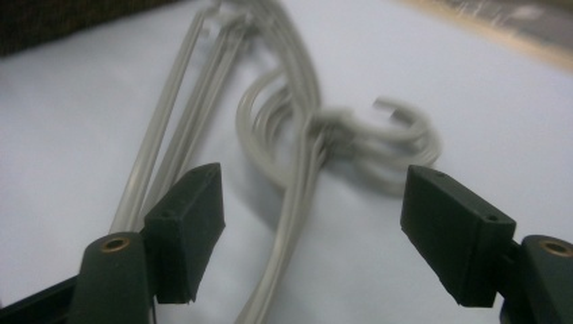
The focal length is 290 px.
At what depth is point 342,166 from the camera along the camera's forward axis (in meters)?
0.227

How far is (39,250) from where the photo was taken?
0.177 meters

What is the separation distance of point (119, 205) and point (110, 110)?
0.101 m

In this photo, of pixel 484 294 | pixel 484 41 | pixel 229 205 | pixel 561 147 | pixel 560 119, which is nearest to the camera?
pixel 484 294

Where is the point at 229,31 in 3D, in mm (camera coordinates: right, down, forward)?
(-60, -138, 310)

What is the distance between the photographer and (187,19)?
0.350 metres

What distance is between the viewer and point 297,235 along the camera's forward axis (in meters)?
0.184

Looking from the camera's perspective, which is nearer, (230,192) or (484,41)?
(230,192)

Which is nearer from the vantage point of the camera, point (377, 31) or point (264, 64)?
point (264, 64)

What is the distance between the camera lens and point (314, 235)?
192 mm

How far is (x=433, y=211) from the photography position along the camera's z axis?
86 mm

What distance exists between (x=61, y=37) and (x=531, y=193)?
0.458 meters

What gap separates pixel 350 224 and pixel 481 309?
8.7cm

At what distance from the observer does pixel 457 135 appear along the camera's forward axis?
25.4 centimetres

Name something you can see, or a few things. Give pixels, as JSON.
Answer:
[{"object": "blurred hangers", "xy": [303, 147]}]

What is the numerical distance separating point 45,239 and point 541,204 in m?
0.339

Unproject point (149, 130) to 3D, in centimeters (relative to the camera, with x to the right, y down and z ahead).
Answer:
(-11.2, -2.6, 24.0)

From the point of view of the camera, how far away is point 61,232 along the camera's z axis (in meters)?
0.184
